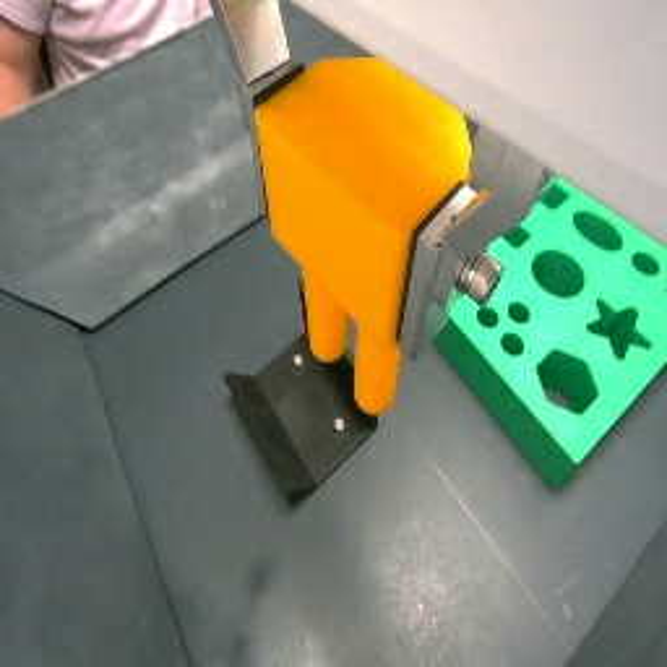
Where along the depth axis is the spot at (355,61), counting from the camera?
A: 15 cm
B: 4 cm
C: 7 cm
A: 15 cm
Estimate the distance that separates the spot at (186,53) and the spot at (108,233).
A: 6 cm
B: 38 cm
C: 11 cm
D: 21 cm
D: 21 cm
The spot at (274,613) is how far from the spot at (553,478)?
A: 26 cm
B: 48 cm
A: 26 cm
Please give distance of the spot at (574,66) from the spot at (355,61).
A: 11 cm
B: 6 cm
A: 11 cm
Check: the spot at (574,66) nearer than 2 cm to camera?
A: No
B: Yes
A: No
